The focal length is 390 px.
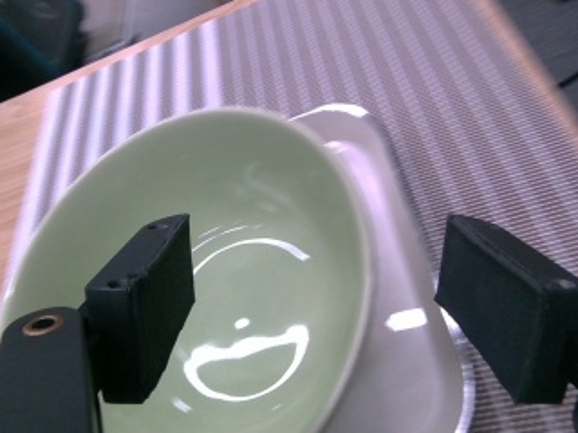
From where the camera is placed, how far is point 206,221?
0.171 metres

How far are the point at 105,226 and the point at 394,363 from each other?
12.3 centimetres

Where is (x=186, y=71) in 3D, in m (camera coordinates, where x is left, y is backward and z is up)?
(0.070, -0.268, 0.100)

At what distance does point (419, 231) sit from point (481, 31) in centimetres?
12.5

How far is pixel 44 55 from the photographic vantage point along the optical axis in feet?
4.437

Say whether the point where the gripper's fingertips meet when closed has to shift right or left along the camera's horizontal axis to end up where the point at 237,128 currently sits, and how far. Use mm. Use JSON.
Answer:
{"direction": "left", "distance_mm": 26}

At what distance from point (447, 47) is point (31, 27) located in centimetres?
159.5

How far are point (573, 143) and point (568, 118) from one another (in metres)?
0.013

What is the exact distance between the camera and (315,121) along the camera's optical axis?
0.193m

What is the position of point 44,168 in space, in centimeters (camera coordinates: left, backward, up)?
(17.2, -27.2, 3.4)

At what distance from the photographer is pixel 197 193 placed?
16.2 cm

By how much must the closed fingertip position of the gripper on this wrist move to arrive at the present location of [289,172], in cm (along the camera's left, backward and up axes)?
(0.7, -2.9, 2.2)

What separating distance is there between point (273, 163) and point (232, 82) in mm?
128

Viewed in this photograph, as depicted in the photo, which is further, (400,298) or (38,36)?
(38,36)

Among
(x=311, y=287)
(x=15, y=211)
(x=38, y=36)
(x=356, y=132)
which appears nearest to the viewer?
(x=311, y=287)

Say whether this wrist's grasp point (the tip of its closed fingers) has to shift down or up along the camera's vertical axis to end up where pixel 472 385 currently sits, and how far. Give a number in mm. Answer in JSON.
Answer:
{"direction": "down", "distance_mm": 47}

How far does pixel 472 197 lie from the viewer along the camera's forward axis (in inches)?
6.52

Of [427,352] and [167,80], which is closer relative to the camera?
[427,352]

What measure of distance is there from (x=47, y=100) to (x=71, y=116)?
1.74 inches

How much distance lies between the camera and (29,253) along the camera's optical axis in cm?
13.9

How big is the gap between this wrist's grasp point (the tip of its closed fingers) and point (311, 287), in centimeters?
5.7

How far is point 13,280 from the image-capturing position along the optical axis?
13.5cm

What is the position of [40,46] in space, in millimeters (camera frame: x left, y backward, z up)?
(870, -1354, 599)

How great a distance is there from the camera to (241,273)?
17.7cm

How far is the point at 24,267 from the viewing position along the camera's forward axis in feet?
0.450

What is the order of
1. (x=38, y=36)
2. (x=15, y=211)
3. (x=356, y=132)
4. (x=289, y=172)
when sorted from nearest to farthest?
(x=289, y=172) → (x=356, y=132) → (x=15, y=211) → (x=38, y=36)

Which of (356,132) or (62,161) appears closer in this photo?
(356,132)
